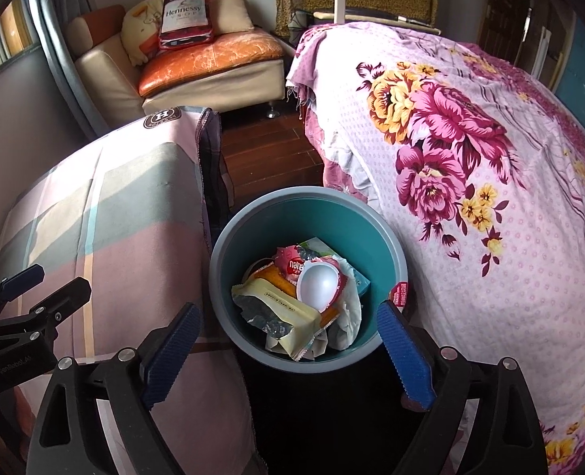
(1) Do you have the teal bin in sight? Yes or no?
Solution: yes
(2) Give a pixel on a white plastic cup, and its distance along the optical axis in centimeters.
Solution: 318,287, 31.1 cm
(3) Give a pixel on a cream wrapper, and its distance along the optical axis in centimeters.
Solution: 281,307, 27.9 cm
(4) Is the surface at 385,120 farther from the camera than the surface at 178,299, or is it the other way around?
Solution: the surface at 385,120
